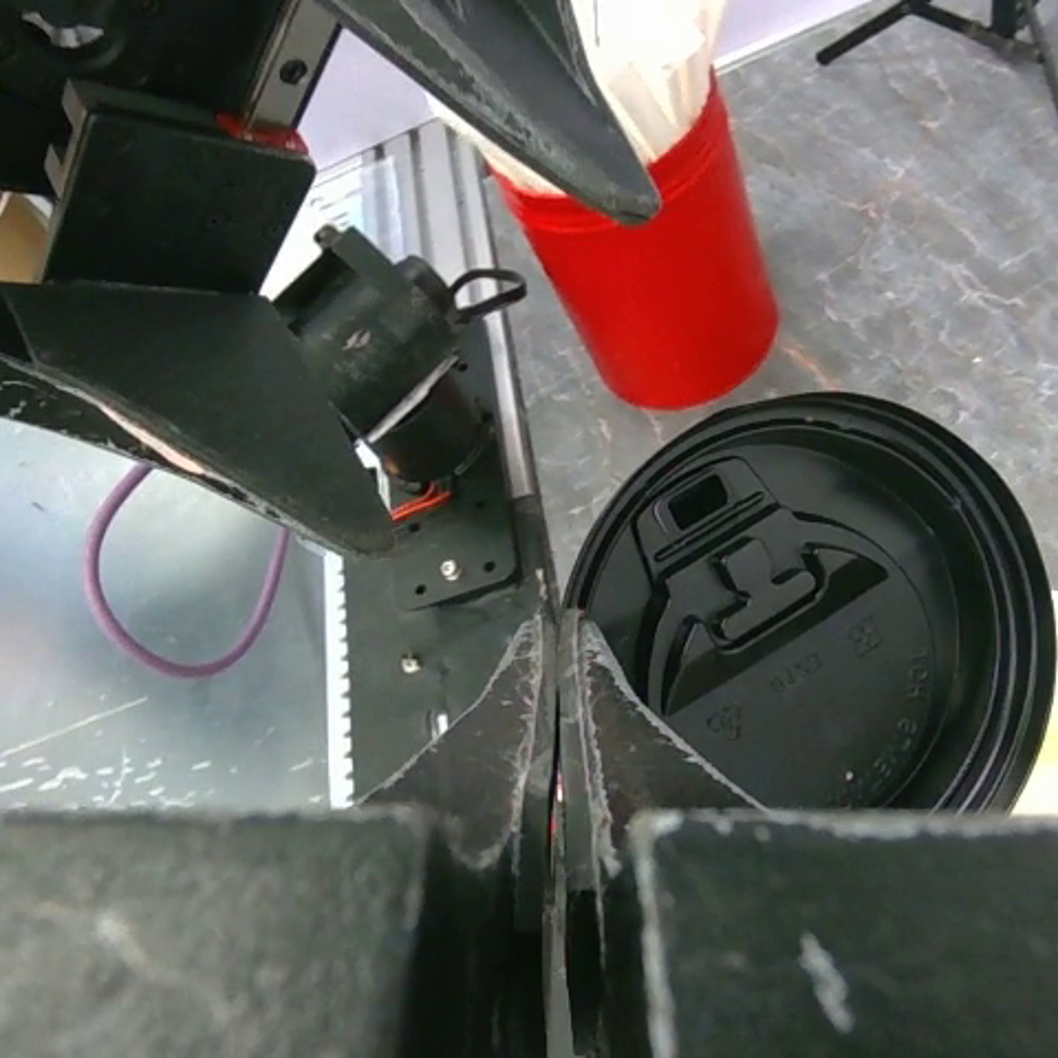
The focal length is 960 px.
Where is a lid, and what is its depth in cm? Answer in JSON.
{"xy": [812, 585], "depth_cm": 16.8}
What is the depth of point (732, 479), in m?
0.16
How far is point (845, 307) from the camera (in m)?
0.51
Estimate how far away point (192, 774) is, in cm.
51.1
